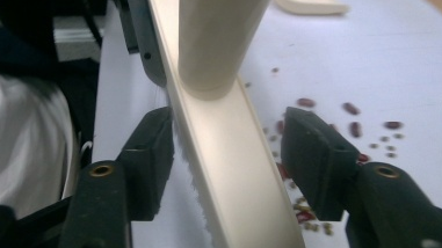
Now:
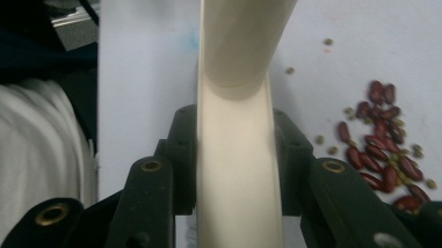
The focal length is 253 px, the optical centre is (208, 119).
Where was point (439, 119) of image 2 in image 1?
[343, 125]
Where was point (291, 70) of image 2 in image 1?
[249, 85]
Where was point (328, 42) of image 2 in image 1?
[276, 70]
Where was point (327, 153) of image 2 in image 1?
[271, 141]
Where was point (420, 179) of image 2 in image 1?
hidden
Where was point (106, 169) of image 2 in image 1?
[101, 143]
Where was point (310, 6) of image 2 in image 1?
[264, 46]
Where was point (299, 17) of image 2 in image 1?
[256, 53]
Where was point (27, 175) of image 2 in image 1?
[29, 145]
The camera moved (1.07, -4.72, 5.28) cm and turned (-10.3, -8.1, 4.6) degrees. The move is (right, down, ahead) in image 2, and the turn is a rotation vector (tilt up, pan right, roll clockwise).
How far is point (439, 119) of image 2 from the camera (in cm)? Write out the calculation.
In image 1: (343, 125)
Lens distortion: small
Without the rotation = (343, 125) rotated by (10.3, 8.1, -4.6) degrees = (394, 64)
Parallax in y = 64 - 119 = -55 px
Pixels from centre = 64 - 119 = -55 px
Depth = (focal length * move down - pixels from centre * move ahead) / parallax = (253 * (-4.72) - (-55) * 5.28) / (-55) = (-1194.16 - (-290.4)) / (-55) = -903.76 / (-55) = 16.4 cm
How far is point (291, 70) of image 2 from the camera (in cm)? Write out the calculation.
In image 1: (249, 85)
Lens distortion: small
Without the rotation = (249, 85) rotated by (10.3, 8.1, -4.6) degrees = (285, 30)
Parallax in y = 30 - 70 = -40 px
Pixels from centre = 30 - 119 = -89 px
Depth = (focal length * move down - pixels from centre * move ahead) / parallax = (253 * (-4.72) - (-89) * 5.28) / (-40) = (-1194.16 - (-469.92)) / (-40) = -724.24 / (-40) = 18.1 cm
